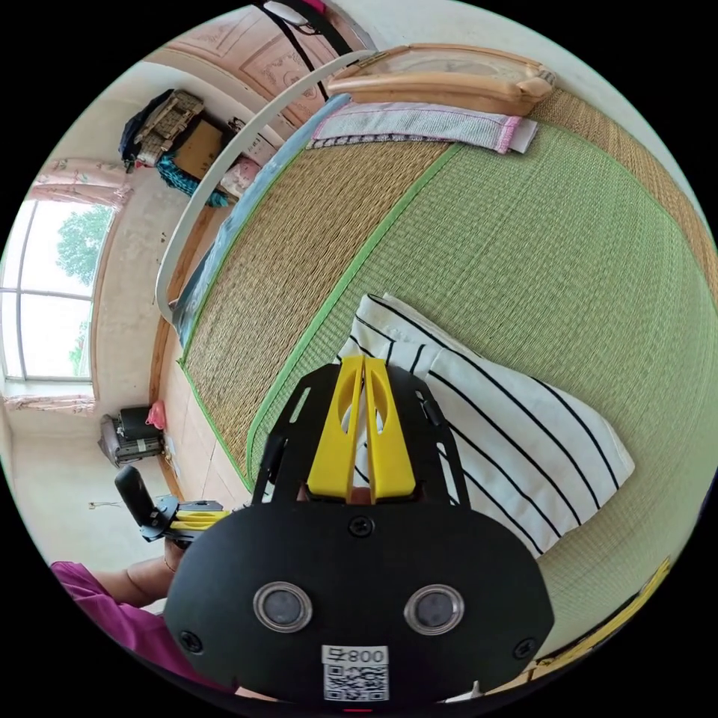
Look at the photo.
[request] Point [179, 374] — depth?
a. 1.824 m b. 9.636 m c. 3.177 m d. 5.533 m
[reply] a
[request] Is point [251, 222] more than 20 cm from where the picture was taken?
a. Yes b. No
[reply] a
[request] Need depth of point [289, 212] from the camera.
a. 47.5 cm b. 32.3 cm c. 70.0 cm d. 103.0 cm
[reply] b
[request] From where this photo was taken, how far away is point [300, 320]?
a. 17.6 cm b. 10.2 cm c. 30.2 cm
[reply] c
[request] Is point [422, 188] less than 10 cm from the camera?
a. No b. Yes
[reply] a
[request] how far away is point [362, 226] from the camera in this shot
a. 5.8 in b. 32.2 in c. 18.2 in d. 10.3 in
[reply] d
